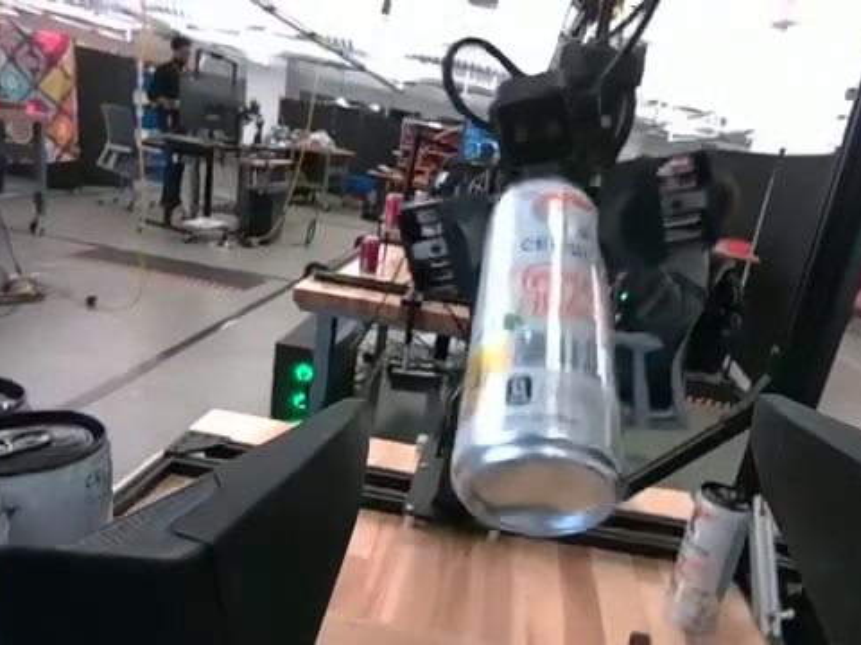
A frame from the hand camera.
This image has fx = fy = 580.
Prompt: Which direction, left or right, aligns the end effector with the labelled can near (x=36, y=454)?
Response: Left.

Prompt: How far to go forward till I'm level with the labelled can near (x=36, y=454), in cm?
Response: Roughly 10.2 cm.

